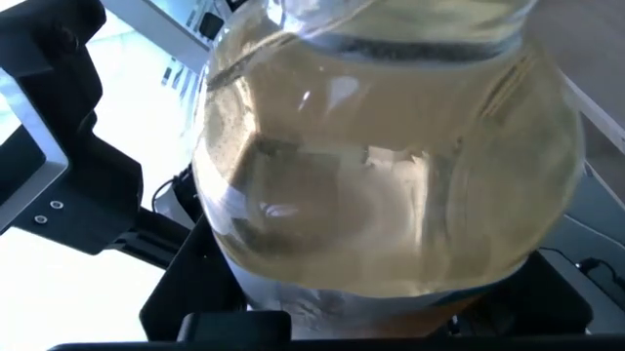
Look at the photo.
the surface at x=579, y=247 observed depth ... 96.3 centimeters
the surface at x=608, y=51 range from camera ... 51.7 centimeters
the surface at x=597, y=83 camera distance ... 50.4 centimeters
